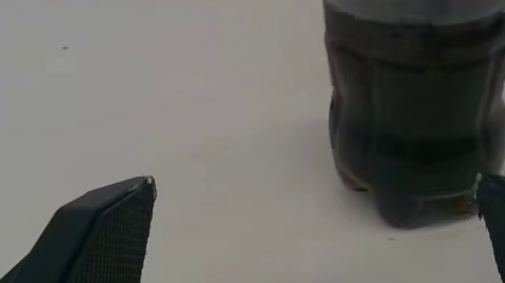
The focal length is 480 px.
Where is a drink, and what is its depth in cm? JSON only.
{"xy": [420, 34], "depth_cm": 13.6}
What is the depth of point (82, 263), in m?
0.067
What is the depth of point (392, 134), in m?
0.159
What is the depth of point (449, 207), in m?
0.175
